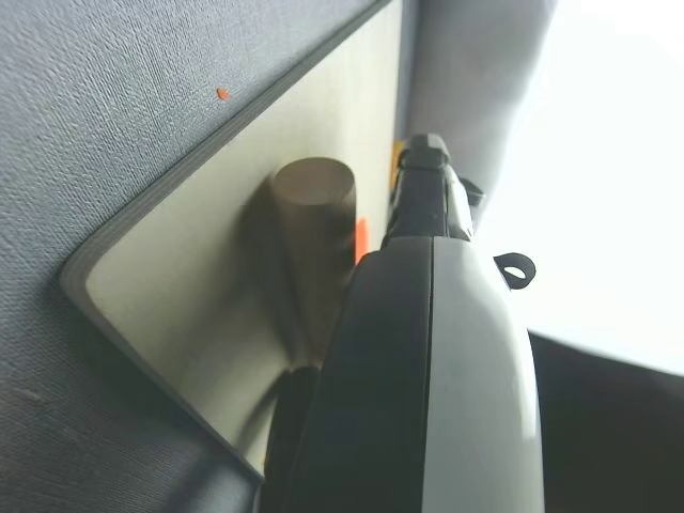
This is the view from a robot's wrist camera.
**Question:** What distance separates the spot at (73, 264) from the camera?
**Answer:** 6.6 cm from the camera.

